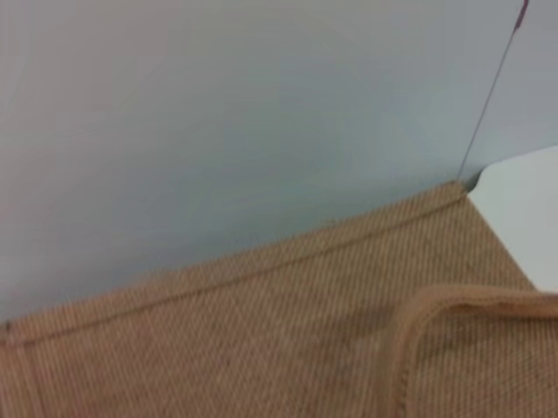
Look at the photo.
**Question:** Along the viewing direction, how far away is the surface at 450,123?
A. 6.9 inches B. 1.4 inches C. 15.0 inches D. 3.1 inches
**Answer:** C

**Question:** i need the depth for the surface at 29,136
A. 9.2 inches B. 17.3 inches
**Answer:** A

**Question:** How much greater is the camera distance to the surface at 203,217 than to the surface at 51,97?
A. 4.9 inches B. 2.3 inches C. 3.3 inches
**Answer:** C

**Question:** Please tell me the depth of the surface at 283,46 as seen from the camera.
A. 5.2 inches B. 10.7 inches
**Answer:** B

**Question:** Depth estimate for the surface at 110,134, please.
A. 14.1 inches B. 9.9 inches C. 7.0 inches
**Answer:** B

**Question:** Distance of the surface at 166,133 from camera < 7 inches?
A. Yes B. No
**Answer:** B

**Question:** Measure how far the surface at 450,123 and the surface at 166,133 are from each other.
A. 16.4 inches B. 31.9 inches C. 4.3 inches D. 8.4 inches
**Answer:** D

